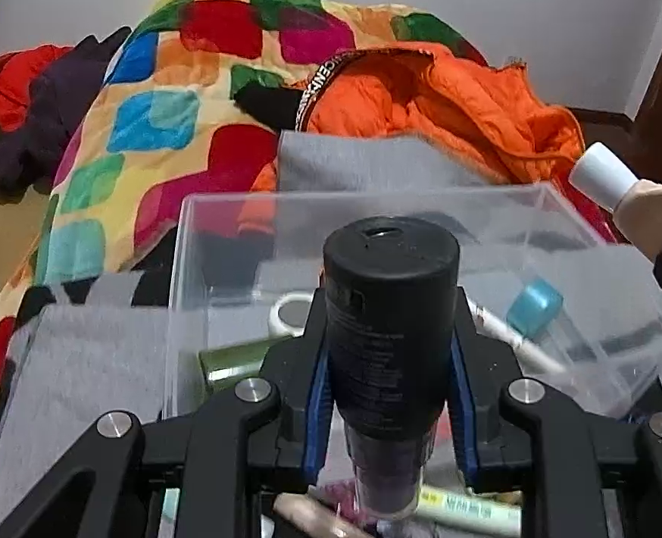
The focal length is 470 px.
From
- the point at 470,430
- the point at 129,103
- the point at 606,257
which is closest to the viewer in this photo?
the point at 470,430

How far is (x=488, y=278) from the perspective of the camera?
13.61 inches

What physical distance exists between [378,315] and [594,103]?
8.431 ft

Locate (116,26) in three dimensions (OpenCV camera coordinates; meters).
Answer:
(-0.836, -0.850, 1.432)

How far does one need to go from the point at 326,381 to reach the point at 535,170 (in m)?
0.471

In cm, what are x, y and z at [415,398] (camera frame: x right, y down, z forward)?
(1.6, 2.7, 9.1)

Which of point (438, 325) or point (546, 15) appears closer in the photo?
point (438, 325)

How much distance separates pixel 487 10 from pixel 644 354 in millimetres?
1861

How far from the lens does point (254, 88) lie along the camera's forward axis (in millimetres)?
651

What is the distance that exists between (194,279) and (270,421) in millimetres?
193

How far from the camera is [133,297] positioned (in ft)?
1.007

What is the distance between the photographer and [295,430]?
0.261 ft

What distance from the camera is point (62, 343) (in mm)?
258

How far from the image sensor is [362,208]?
29.4cm

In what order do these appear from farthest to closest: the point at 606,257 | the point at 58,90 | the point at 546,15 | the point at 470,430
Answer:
the point at 546,15 > the point at 58,90 > the point at 606,257 > the point at 470,430

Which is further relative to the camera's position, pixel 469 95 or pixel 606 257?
pixel 469 95

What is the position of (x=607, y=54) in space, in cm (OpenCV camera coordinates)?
(137.0, -103.4, 183.6)

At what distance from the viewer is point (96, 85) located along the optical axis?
2.545 ft

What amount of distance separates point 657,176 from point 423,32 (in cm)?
161.5

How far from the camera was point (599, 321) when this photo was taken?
0.886ft

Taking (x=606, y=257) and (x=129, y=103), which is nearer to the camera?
(x=606, y=257)

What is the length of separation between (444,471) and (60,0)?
1843mm

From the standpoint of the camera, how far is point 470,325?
10.2 centimetres
